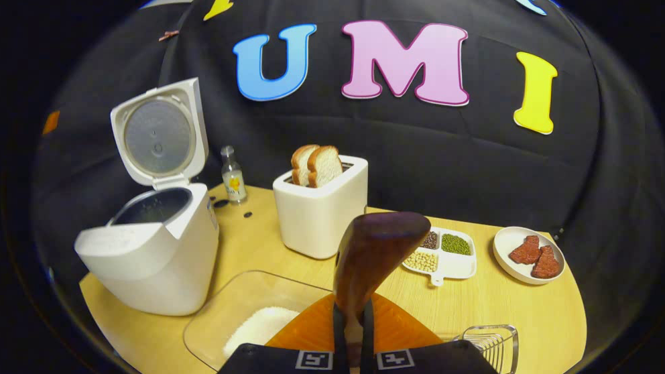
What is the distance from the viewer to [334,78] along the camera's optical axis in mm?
571

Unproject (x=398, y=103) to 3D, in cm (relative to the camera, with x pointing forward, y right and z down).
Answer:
(54.1, 17.9, -26.7)

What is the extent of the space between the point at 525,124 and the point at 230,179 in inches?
35.10

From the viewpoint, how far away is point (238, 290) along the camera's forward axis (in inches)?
9.43

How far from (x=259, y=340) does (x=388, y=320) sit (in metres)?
0.231

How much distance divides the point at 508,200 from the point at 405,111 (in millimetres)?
452

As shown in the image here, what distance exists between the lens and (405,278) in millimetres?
328

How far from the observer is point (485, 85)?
0.420 meters

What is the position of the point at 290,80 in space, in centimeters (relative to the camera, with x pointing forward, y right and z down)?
(61.1, -14.1, -39.0)

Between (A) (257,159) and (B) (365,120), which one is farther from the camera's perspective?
(A) (257,159)

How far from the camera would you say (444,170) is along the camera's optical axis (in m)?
0.563

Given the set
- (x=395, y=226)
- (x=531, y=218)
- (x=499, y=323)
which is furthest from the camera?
(x=531, y=218)

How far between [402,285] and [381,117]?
0.489m

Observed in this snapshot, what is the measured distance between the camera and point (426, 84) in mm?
487

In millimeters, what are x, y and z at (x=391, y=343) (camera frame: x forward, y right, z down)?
(68, 25, 78)

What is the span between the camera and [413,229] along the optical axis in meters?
0.078

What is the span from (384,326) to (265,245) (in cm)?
40.5

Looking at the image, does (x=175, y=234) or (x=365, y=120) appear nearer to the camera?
(x=175, y=234)

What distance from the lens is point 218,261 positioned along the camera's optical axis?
39.2 cm

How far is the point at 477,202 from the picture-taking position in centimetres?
55.6

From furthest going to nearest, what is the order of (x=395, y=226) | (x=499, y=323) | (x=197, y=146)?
(x=197, y=146), (x=499, y=323), (x=395, y=226)

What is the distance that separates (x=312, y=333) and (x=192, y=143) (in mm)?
446

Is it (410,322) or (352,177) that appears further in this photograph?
(352,177)
